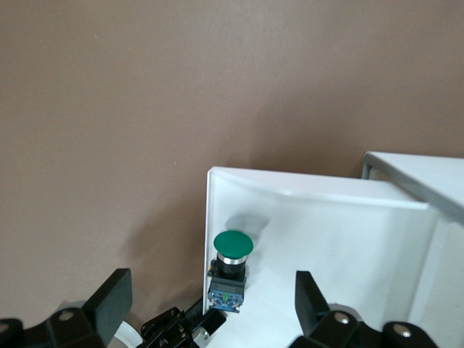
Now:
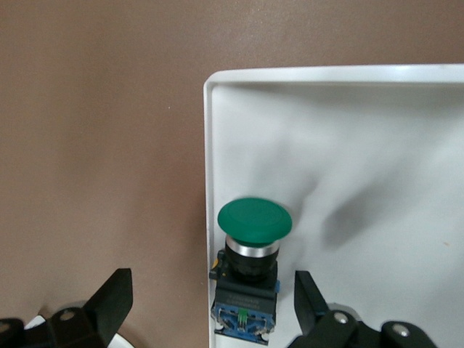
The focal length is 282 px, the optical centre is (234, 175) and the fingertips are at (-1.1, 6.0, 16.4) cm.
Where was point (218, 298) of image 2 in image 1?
[212, 287]
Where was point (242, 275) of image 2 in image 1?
[226, 274]
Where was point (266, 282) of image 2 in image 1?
[239, 277]
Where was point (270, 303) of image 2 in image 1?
[241, 289]
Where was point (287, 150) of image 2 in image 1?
[253, 208]
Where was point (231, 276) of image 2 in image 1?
[219, 274]
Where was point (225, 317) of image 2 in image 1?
[215, 298]
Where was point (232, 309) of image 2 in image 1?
[220, 293]
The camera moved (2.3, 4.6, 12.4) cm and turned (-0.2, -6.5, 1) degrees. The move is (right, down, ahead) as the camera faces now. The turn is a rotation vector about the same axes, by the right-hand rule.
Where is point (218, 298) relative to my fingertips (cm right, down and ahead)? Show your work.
Same point in image 1: (212, 287)
Lens distortion: small
Corrected for the turn = (212, 287) rotated by (0.2, 6.5, -1) degrees = (246, 286)
Disparity in x = 246 - 218 = 28 px
Pixels from centre = 246 - 234 = 12 px
Depth = (focal length * move right - pixels from centre * move ahead) / disparity = (282 * 2.3 - 12 * 12.4) / 28 = (648.6 - 148.8) / 28 = 499.8 / 28 = 17.9 cm
Right of the camera = (x - centre x) * depth / focal length = (218 - 234) * 17.9 / 282 = -1.0 cm
Down from the camera = (y - centre y) * depth / focal length = (298 - 175) * 17.9 / 282 = 7.8 cm
Offset = (right, down, depth) - fingertips = (-1.0, 7.8, 17.9) - (-1.1, 6.0, 16.4) = (0.1, 1.8, 1.5) cm
Between the fingers? no
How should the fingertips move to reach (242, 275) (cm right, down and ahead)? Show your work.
Same point in image 1: (226, 274)
Lens distortion: small
Corrected for the turn = (226, 274) rotated by (0.2, 6.5, -1) degrees = (260, 273)
Disparity in x = 260 - 242 = 18 px
Pixels from centre = 260 - 234 = 26 px
Depth = (focal length * move right - pixels from centre * move ahead) / disparity = (282 * 2.3 - 26 * 12.4) / 18 = (648.6 - 322.4) / 18 = 326.2 / 18 = 18.1 cm
Right of the camera = (x - centre x) * depth / focal length = (242 - 234) * 18.1 / 282 = 0.5 cm
Down from the camera = (y - centre y) * depth / focal length = (275 - 175) * 18.1 / 282 = 6.4 cm
Offset = (right, down, depth) - fingertips = (0.5, 6.4, 18.1) - (-1.1, 6.0, 16.4) = (1.6, 0.4, 1.7) cm
Between the fingers? no
